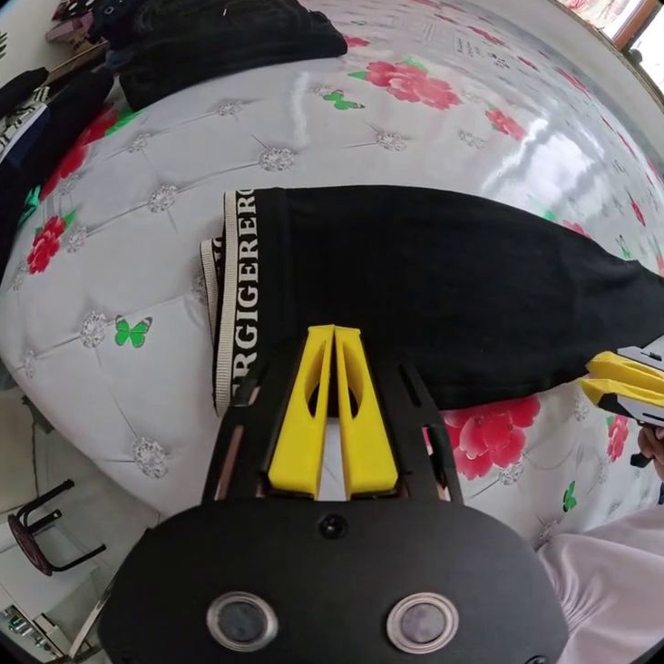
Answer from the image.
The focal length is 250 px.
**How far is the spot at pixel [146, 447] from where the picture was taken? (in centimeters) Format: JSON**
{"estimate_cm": 17.8}

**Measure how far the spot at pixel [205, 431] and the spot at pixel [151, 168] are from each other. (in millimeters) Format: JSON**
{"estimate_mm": 310}

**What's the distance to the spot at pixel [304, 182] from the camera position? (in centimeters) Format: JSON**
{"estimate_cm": 23.6}

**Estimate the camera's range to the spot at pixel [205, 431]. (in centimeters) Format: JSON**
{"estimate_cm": 18.7}

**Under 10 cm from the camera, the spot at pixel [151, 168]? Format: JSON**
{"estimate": false}

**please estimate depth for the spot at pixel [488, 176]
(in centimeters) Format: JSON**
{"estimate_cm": 26.1}

